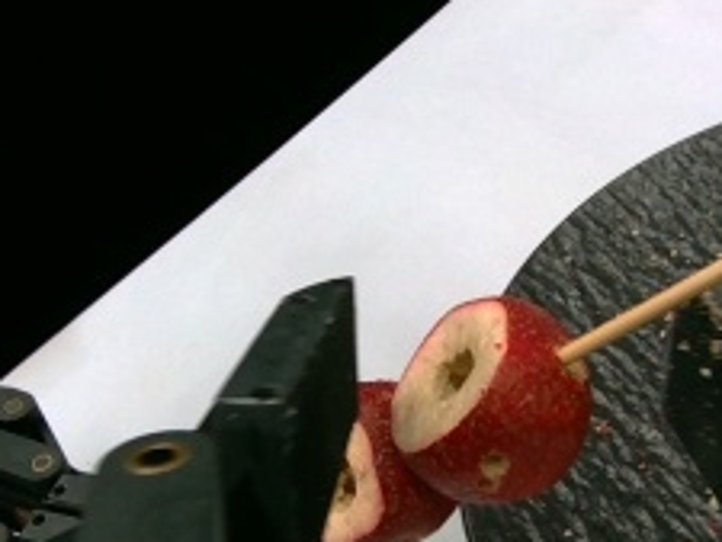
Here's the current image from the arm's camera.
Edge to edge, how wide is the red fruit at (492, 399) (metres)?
Approx. 0.026 metres
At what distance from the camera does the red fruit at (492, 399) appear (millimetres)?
Approx. 86 millimetres
